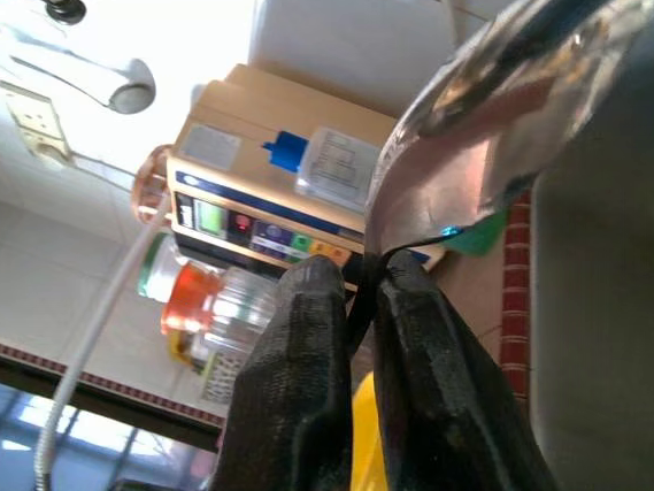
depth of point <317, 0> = 42.9 cm
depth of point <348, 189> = 35.9 cm
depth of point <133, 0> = 47.8 cm
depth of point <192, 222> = 48.0 cm
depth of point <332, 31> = 45.1 cm
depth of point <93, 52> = 54.6 cm
